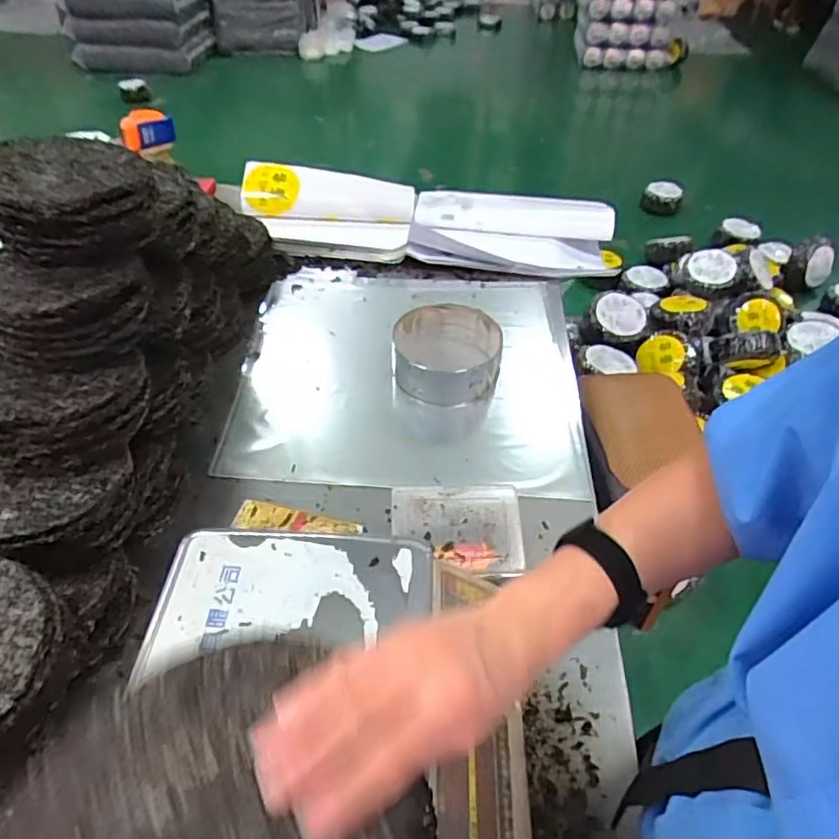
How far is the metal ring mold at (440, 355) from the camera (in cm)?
112.8
